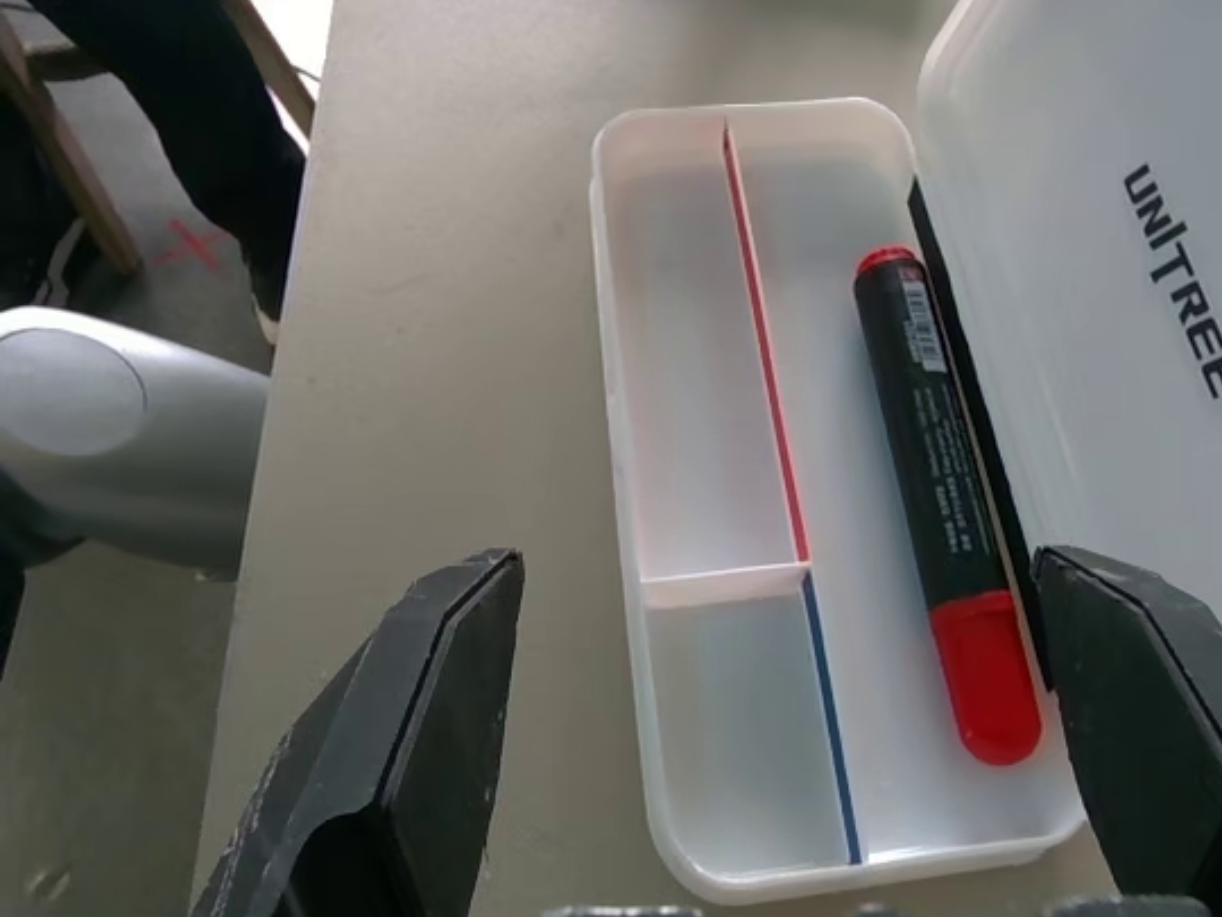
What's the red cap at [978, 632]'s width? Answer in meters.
It's about 0.017 m across.
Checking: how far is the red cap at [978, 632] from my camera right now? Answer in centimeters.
18.4 cm, roughly.
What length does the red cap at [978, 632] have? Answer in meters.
My estimate is 0.034 m.
